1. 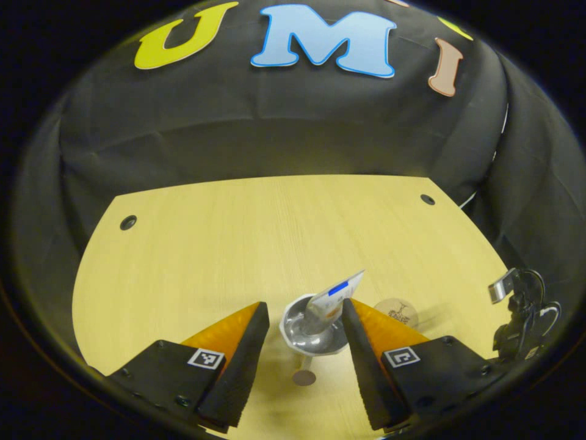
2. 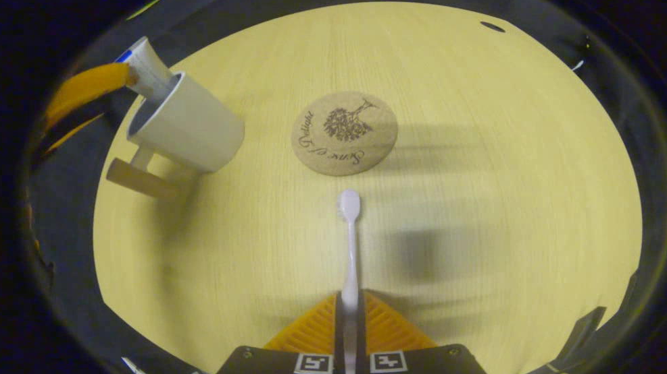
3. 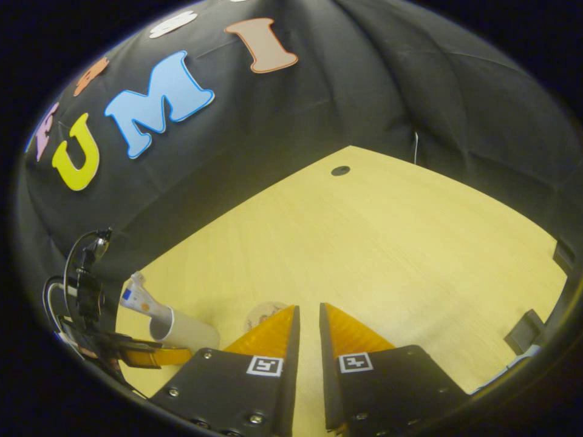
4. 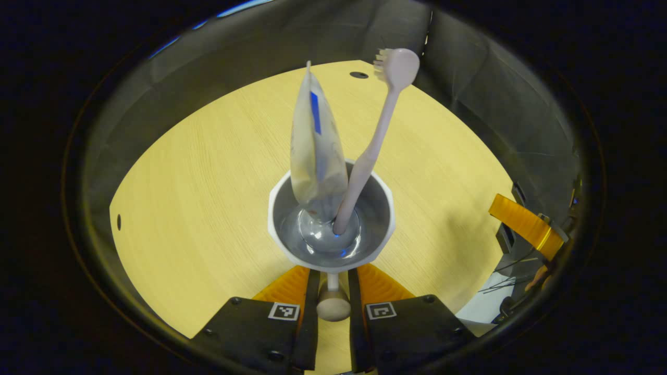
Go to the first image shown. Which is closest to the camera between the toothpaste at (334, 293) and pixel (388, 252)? The toothpaste at (334, 293) is nearer.
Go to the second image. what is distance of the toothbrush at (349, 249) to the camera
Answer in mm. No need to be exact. The camera is 137 mm from the toothbrush at (349, 249).
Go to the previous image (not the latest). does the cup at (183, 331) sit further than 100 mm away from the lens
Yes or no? Yes.
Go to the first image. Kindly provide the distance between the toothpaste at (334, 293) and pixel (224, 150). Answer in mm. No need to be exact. Close to 530 mm.
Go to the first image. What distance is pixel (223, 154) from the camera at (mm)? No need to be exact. Roughly 516 mm from the viewpoint.
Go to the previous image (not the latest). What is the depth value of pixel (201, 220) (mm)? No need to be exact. Approximately 625 mm.
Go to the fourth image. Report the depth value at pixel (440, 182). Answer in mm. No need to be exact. I'd estimate 244 mm.
